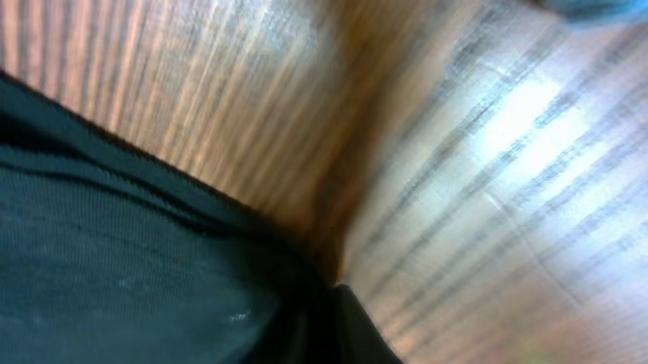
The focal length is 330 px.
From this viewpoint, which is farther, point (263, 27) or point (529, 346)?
point (529, 346)

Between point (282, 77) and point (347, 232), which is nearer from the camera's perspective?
point (282, 77)

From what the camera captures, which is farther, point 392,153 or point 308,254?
point 308,254

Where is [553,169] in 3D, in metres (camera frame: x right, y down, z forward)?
(0.052, -0.003, 0.074)

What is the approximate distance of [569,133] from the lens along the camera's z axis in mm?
69

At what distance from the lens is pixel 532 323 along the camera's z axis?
0.337ft

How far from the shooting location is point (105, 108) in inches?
3.03

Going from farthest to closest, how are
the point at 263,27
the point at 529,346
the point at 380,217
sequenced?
the point at 529,346
the point at 380,217
the point at 263,27

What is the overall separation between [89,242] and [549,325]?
0.474 feet

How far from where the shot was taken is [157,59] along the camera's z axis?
0.227 ft

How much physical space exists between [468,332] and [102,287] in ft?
0.408

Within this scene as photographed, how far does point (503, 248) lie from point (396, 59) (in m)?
0.059

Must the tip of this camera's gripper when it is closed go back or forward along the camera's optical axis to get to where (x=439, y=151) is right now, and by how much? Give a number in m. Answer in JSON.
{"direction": "back", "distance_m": 0.021}

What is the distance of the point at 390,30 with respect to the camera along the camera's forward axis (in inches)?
2.43

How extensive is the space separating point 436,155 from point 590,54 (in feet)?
0.108

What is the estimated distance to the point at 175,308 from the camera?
0.378 feet

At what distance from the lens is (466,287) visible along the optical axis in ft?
0.318

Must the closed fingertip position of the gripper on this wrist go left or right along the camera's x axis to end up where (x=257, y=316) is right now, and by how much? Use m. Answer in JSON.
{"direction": "left", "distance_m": 0.021}

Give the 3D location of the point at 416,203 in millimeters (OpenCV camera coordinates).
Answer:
(24, 6, 82)

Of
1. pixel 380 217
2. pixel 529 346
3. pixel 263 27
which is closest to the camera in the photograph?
pixel 263 27

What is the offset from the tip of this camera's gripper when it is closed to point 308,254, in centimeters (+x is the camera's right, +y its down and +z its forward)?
(-0.4, -1.3, 0.1)

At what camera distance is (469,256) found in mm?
90

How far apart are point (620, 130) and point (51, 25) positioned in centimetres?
12.0

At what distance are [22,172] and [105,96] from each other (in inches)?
1.46

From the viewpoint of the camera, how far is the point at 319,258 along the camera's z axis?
0.318 ft

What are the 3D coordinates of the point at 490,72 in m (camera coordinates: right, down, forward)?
(0.033, -0.021, 0.064)

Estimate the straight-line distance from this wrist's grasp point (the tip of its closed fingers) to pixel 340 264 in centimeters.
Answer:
1.2
